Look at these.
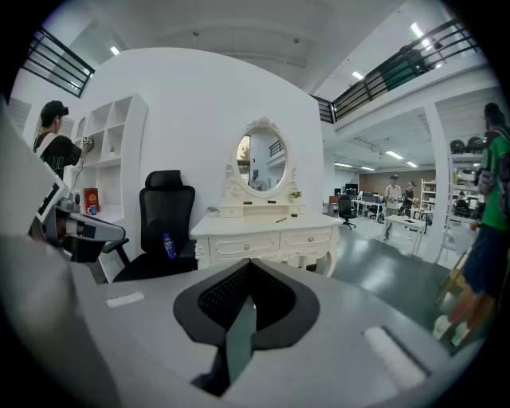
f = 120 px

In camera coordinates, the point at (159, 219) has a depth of 0.85m.
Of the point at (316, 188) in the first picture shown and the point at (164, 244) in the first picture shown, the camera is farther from the point at (316, 188) in the first picture shown.
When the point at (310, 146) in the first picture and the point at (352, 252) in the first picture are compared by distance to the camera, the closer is the point at (310, 146) in the first picture.
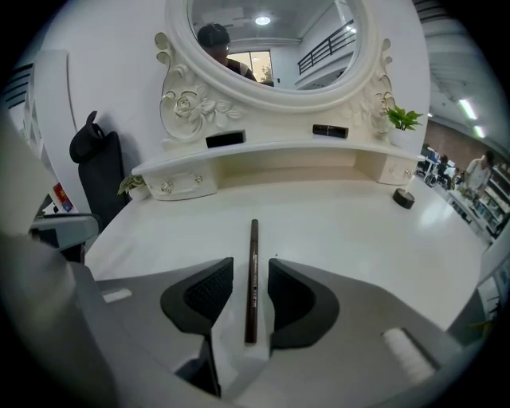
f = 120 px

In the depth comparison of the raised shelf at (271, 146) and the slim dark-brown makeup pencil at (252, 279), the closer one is the slim dark-brown makeup pencil.
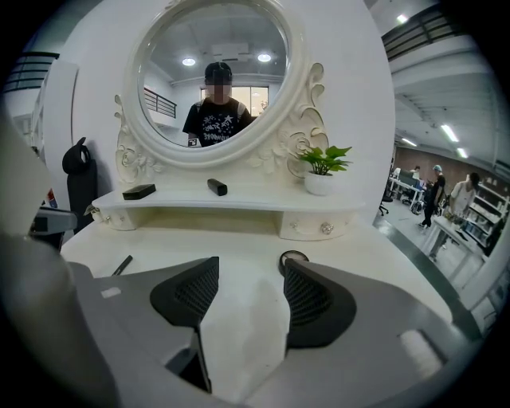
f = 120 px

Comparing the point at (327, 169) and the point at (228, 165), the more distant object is the point at (228, 165).
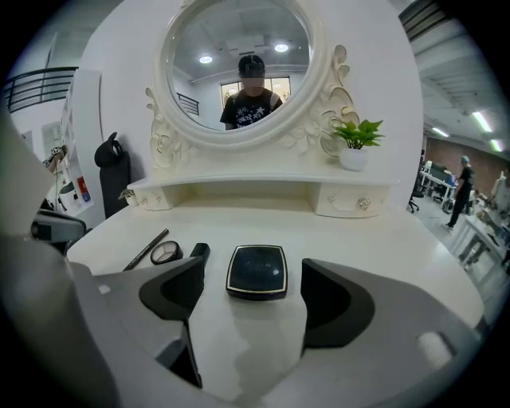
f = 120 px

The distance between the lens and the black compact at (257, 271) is 0.12m.
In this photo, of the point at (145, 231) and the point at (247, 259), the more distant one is the point at (145, 231).
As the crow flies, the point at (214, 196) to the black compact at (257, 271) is 0.29m.
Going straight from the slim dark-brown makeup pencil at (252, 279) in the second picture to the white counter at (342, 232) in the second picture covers 0.13m.
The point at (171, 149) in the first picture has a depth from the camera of 0.91m.
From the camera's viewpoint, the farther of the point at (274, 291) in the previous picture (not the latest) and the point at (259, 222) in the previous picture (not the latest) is the point at (259, 222) in the previous picture (not the latest).
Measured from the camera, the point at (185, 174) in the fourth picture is 0.28m away.
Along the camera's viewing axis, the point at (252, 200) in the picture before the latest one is 0.22m out.
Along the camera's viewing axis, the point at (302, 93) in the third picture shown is 0.21m out.
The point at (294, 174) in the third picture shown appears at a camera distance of 0.29m.
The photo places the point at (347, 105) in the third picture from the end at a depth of 0.20m.
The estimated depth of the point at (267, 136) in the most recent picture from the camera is 0.27m.
